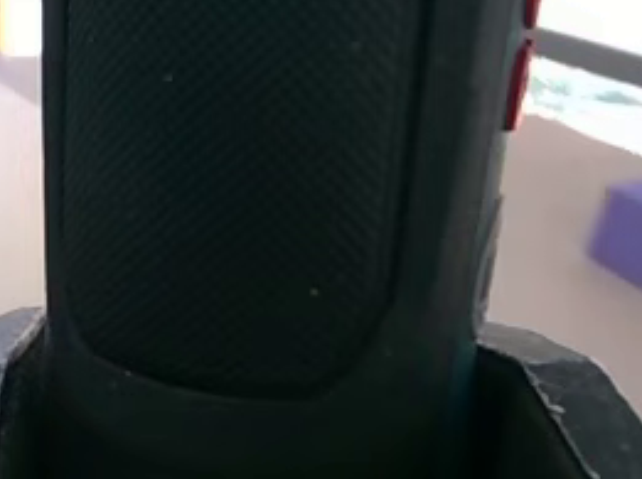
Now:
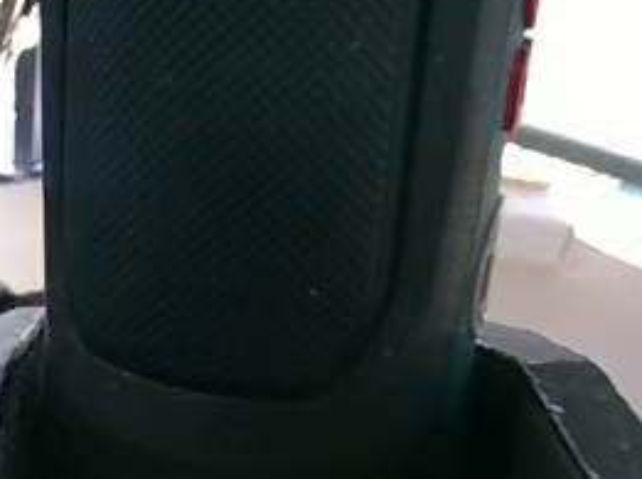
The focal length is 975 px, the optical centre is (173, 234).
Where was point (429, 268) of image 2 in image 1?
on the gripper
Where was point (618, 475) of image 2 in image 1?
on the gripper
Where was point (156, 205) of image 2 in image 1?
on the gripper
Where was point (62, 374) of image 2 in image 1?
on the gripper
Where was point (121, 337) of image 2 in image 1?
on the gripper
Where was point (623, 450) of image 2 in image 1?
on the gripper
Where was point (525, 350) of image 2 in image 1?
on the gripper
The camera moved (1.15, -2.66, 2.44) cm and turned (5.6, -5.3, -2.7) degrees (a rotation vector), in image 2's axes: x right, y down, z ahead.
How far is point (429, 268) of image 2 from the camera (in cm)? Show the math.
Match in image 1: it moves with the camera, so can't triangulate
Depth ≈ 6.7 cm
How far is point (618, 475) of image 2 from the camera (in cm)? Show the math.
Match in image 1: it moves with the camera, so can't triangulate
Depth ≈ 6.5 cm
